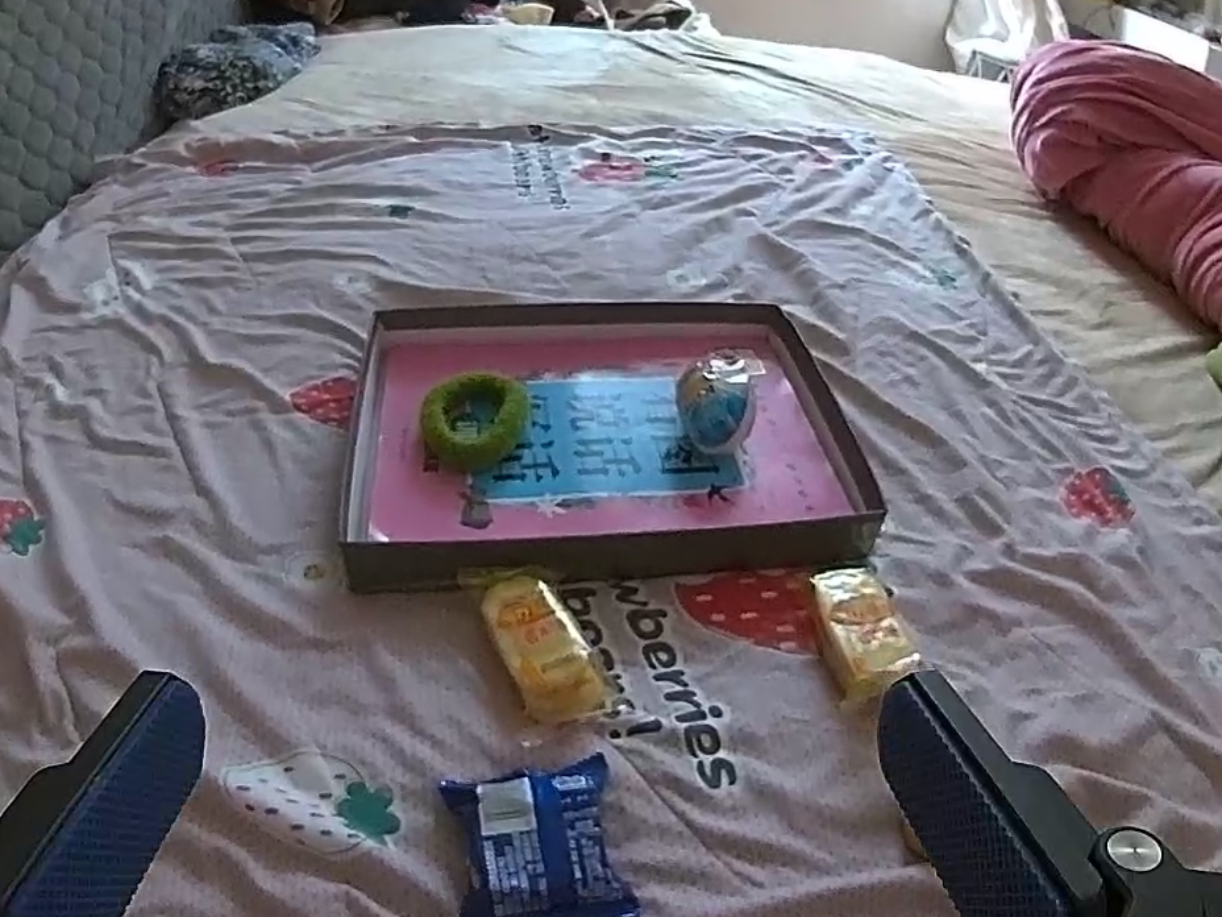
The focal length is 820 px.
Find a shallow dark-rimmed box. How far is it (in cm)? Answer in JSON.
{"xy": [403, 500], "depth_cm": 47.3}
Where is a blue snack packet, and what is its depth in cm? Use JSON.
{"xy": [535, 833], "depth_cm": 29.6}
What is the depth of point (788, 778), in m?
0.326
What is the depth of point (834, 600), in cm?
39.0
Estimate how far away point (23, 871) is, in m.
0.061
